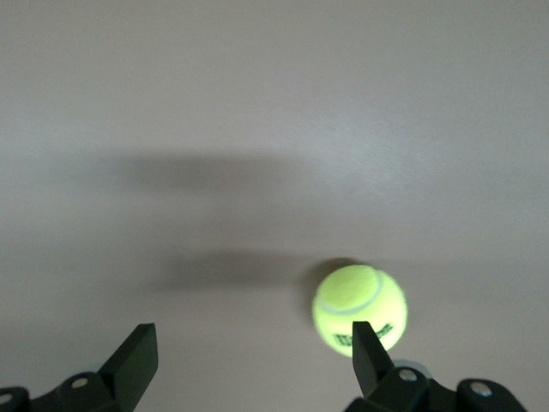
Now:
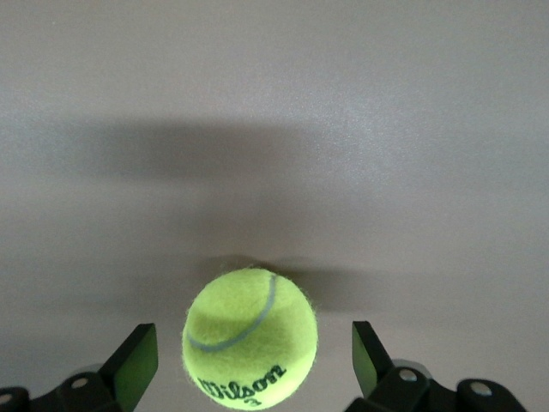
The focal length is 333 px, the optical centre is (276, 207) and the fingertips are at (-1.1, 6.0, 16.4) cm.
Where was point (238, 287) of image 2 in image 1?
[356, 276]
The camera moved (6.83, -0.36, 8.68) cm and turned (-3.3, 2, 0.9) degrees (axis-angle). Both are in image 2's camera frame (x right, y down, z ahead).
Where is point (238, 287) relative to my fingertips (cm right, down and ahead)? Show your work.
In image 1: (356, 276)
Lens distortion: small
With the camera's turn undone = (356, 276) rotated by (3.3, -2, -0.9) degrees = (344, 255)
Parallax in x = 344 - 238 = 106 px
Pixels from centre = 344 - 276 = 68 px
Depth = (focal length · move right - pixels from centre · move ahead) / parallax = (333 · 6.83 - 68 · 8.68) / 106 = (2274.39 - 590.24) / 106 = 1684.15 / 106 = 15.9 cm
Right of the camera = (x - centre x) · depth / focal length = (238 - 276) · 15.9 / 333 = -1.8 cm
Down from the camera = (y - centre y) · depth / focal length = (287 - 207) · 15.9 / 333 = 3.8 cm
Offset = (right, down, depth) - fingertips = (-1.8, 3.8, 15.9) - (-1.1, 6.0, 16.4) = (-0.7, -2.2, -0.5) cm
Between the fingers? no
